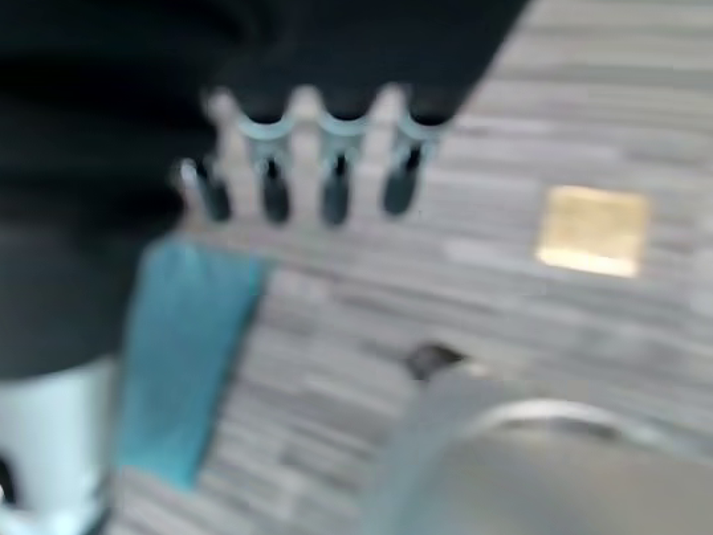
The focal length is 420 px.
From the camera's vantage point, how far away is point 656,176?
2.080 feet

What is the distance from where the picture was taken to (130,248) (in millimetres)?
82

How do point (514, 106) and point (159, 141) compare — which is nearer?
point (159, 141)

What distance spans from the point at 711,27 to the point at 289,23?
33.05 inches

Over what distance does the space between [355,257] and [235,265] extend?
0.228 metres

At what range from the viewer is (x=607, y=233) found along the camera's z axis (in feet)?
2.076

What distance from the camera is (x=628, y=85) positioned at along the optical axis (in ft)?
2.211

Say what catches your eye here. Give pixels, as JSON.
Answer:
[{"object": "brass floor plate", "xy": [594, 231]}]

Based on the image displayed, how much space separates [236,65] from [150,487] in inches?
34.01

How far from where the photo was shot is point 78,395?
10.1 cm

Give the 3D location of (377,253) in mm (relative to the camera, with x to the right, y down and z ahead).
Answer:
(34, -23, 720)

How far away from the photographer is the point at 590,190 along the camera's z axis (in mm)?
653

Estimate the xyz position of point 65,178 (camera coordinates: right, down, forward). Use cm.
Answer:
(-4.9, -1.5, 6.7)

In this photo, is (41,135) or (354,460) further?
(354,460)

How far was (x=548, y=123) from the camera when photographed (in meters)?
0.692

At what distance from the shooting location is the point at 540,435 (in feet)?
0.542

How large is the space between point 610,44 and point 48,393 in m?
0.838

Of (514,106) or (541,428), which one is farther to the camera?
(514,106)
